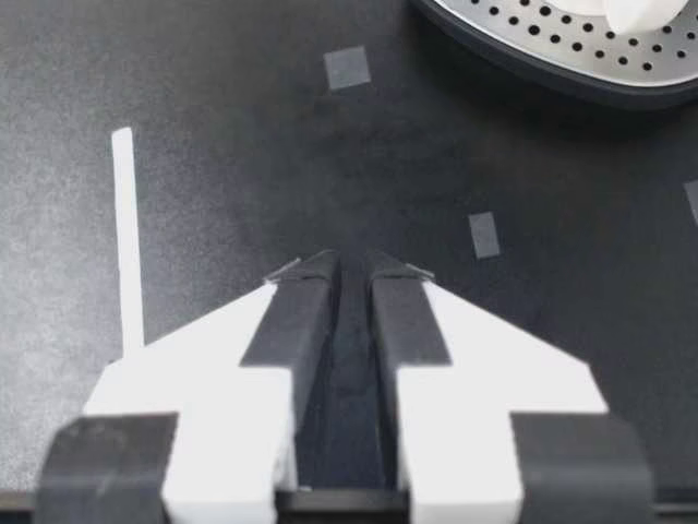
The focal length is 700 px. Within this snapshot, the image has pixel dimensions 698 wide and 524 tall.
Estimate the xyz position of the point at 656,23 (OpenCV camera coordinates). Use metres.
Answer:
(0.105, -0.085, 0.236)

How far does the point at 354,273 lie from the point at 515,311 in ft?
0.222

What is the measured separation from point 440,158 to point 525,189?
3.9 centimetres

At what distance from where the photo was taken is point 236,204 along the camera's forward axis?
0.306 meters

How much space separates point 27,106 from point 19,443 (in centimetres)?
15.6

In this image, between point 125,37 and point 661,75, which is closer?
point 661,75

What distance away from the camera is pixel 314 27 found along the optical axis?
1.059ft

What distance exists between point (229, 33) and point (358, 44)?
61mm

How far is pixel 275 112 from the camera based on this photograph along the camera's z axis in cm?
31.4

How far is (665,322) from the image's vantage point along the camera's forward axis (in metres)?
0.276

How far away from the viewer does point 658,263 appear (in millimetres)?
282

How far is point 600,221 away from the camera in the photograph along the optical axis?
0.946 feet

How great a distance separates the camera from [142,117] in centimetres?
32.1

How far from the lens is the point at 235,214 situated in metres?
0.305

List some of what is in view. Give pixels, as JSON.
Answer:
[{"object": "cup", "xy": [653, 12]}]

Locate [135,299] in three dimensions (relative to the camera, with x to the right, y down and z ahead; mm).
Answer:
(-91, 12, 299)
